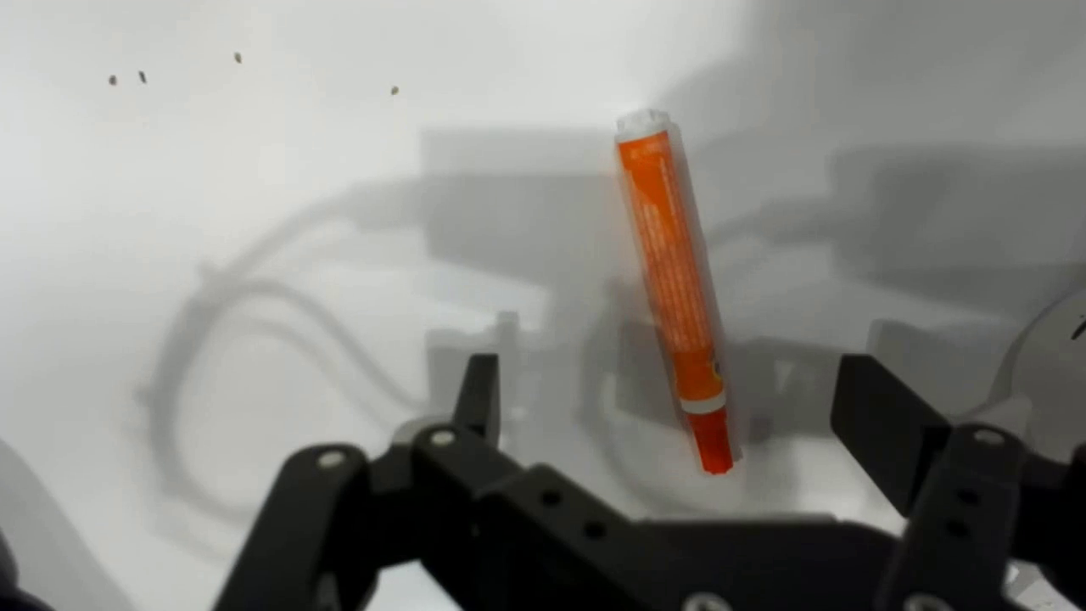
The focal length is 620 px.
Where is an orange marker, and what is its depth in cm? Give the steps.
Location: (673, 281)
Edge pixels: (650, 298), (702, 287)
Size in pixels = √((702 − 650)² + (298 − 287)²) = 53 px
Actual size ≈ 1.8 cm
Distance from the camera = focal length × actual size / size in pixels = 620 × 1.8 / 53 = 21.1 cm
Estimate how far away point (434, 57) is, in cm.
19.9
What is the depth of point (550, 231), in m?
0.218
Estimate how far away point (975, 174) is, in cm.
20.8
